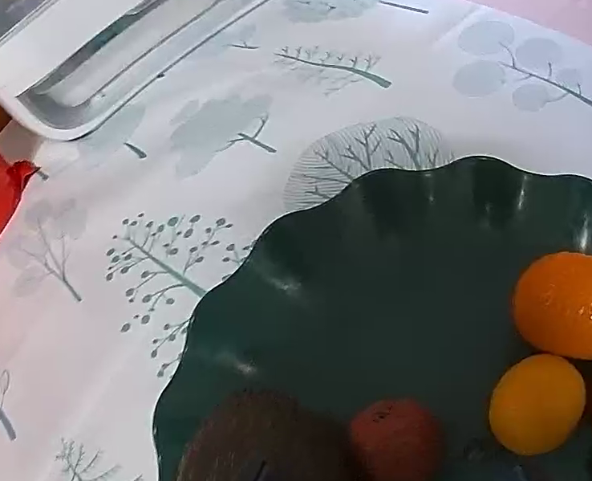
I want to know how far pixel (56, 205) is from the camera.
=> Approximately 13.0 inches.
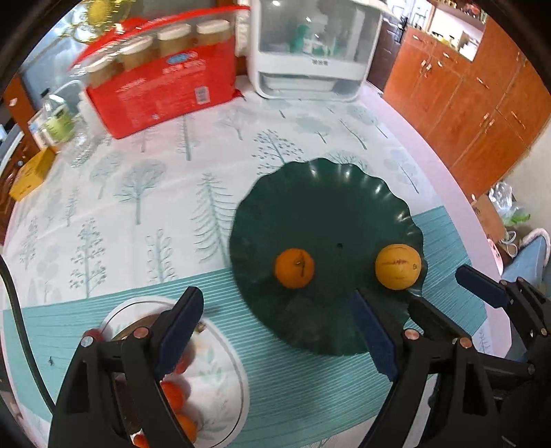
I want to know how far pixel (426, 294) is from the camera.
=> Approximately 8.8 inches.
